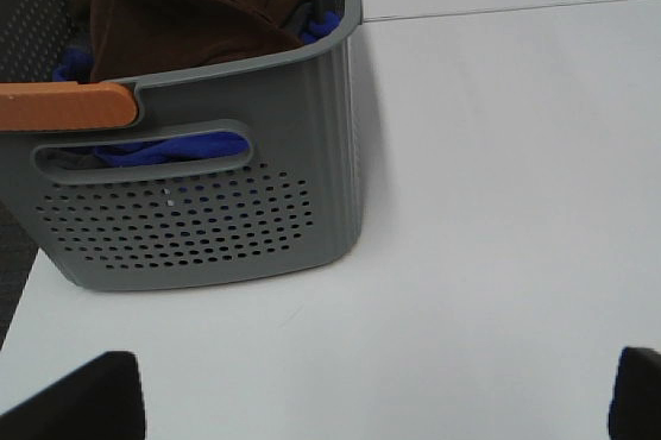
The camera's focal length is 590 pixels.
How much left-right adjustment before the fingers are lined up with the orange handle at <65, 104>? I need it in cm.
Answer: left 15.4 centimeters
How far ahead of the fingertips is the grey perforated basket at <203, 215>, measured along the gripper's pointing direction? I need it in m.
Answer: 0.264 meters
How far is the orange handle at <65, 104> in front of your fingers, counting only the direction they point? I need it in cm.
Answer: 20.3 centimeters
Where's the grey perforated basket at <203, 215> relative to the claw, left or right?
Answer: left
